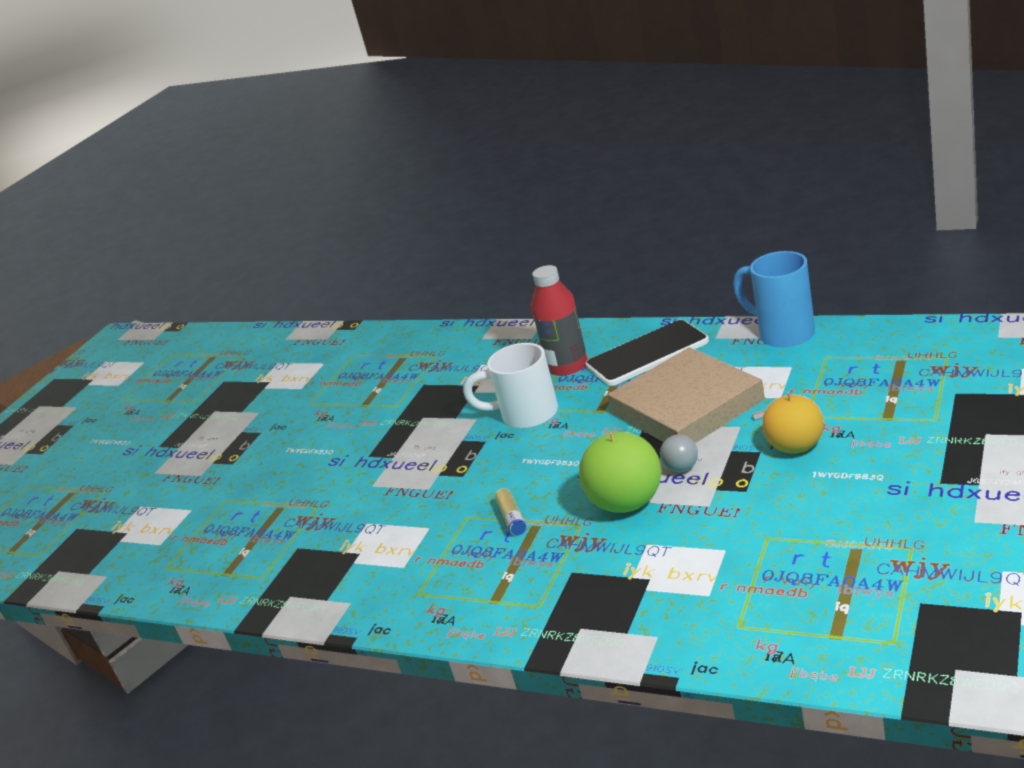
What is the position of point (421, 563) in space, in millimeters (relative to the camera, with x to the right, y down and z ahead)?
(-94, 186, 1248)

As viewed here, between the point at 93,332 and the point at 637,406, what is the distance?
332.2 cm

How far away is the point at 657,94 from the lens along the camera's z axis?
5001 mm

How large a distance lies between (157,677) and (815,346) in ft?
5.693

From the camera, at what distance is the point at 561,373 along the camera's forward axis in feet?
4.926

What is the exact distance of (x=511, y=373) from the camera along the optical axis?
4.541ft

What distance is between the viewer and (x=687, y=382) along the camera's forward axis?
4.496 feet

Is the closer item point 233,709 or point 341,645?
point 341,645

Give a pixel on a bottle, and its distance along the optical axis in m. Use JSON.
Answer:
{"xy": [557, 323], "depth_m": 1.464}

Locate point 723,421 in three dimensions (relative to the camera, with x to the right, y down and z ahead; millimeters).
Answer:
(233, 41, 1329)

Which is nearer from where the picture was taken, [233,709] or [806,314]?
[806,314]

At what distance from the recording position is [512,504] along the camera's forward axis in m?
1.268

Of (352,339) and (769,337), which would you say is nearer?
(769,337)

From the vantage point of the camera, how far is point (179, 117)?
21.235ft

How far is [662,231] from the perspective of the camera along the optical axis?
12.695 ft

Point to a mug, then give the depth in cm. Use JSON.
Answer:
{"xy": [518, 389], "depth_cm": 139.4}

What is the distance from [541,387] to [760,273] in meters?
0.301

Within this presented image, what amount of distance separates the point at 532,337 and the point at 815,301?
1.853 metres

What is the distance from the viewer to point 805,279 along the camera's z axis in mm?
1405
